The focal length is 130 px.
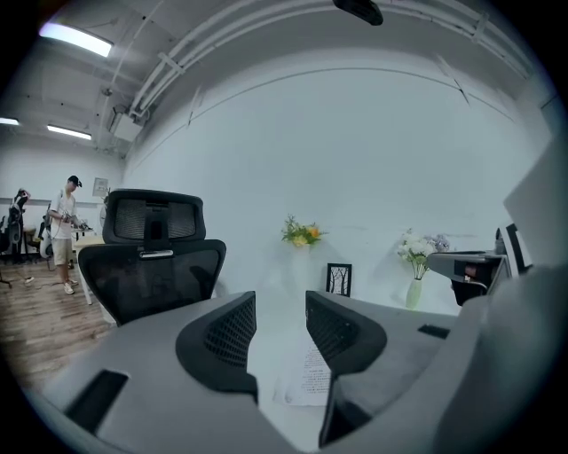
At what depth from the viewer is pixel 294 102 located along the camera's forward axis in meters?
0.676

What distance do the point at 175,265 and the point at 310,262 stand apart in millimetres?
559

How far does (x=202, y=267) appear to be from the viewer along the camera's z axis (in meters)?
0.459

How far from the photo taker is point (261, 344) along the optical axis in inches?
28.06

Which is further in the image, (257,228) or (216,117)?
(216,117)

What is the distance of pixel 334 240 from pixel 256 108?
1.038 meters

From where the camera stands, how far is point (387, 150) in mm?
512

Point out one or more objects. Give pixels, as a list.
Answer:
- person (63, 231)
- book (309, 377)

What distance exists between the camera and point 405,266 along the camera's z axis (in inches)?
19.04

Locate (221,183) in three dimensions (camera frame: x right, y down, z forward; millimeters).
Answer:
(-428, -301, 856)

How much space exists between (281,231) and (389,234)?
1.706 ft

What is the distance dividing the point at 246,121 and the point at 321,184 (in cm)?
74.0

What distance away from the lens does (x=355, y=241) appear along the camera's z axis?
1.876ft

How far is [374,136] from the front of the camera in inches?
20.84

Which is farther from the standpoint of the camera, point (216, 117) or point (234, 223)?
point (216, 117)

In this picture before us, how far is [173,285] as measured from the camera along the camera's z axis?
0.378 metres

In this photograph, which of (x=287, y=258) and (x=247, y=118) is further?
(x=247, y=118)

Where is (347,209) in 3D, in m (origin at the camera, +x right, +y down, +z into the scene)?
(0.297, -0.082, 0.586)
